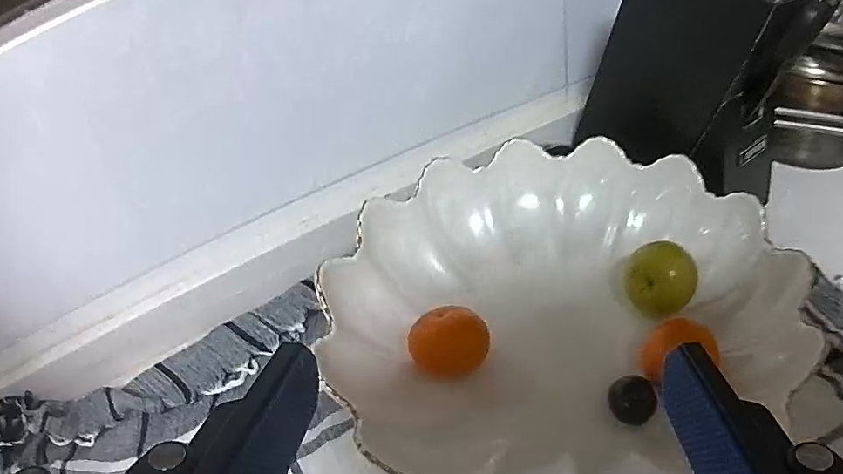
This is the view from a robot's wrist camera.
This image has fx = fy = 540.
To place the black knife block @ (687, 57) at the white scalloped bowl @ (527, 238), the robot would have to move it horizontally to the left in the image.
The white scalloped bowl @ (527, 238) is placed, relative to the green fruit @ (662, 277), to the left in this shot.
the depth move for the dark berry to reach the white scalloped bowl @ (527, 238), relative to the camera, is farther
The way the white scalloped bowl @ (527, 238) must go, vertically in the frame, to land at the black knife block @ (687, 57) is up.
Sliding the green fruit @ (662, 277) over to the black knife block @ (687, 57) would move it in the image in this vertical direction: up.
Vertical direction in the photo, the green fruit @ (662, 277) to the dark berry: down.
